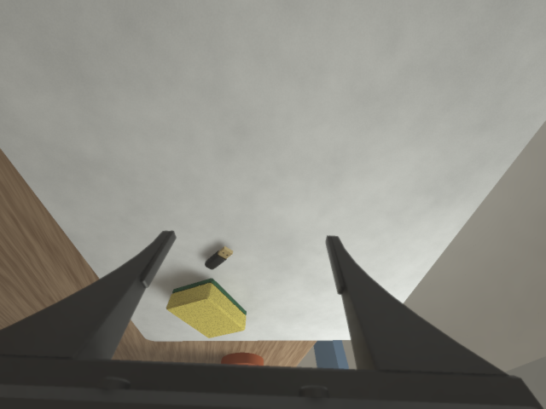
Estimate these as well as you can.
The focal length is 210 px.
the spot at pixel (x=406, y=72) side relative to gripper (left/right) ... right
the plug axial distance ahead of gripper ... 90 mm
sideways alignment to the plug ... left 54 mm
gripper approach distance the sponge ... 70 mm
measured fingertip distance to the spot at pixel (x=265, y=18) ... 127 mm
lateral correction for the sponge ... left
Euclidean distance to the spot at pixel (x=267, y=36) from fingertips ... 123 mm
